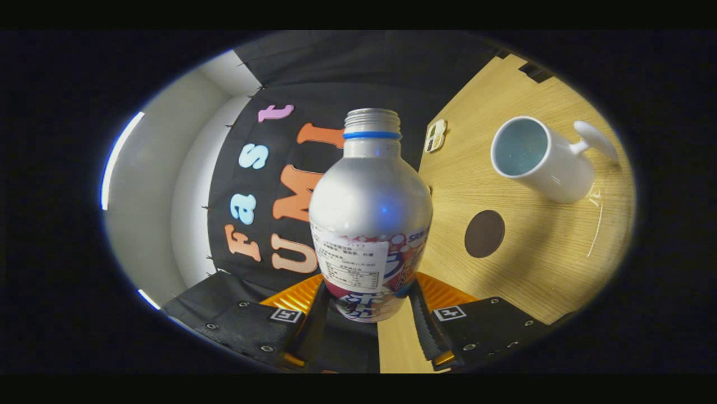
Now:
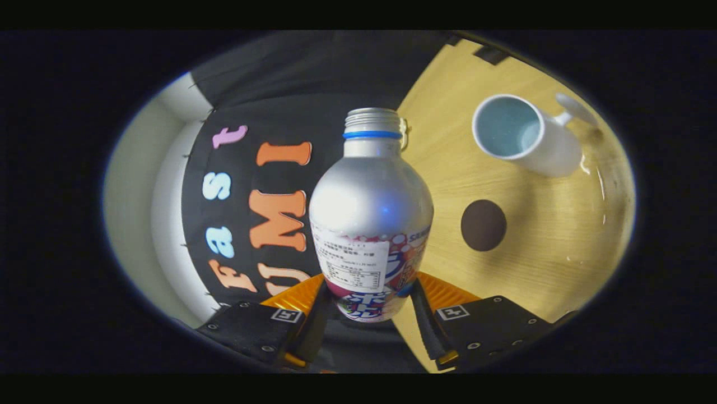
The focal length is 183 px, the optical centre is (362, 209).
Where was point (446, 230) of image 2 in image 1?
[453, 232]
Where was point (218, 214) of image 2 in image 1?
[249, 182]
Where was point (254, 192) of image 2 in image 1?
[288, 166]
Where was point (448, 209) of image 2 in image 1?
[460, 213]
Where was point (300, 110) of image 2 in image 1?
[346, 96]
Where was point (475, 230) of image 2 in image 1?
[477, 237]
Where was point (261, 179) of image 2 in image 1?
[298, 156]
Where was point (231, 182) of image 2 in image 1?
[268, 154]
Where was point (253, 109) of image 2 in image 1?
[300, 91]
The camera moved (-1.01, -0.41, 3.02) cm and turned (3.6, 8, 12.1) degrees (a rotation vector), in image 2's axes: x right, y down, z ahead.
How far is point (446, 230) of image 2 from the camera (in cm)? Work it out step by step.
Same point in image 1: (453, 232)
Lens distortion: too large to triangulate
Estimated depth ≈ 28.0 cm
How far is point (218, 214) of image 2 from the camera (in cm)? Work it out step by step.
Same point in image 1: (249, 182)
Lens distortion: too large to triangulate
Estimated depth ≈ 67.7 cm
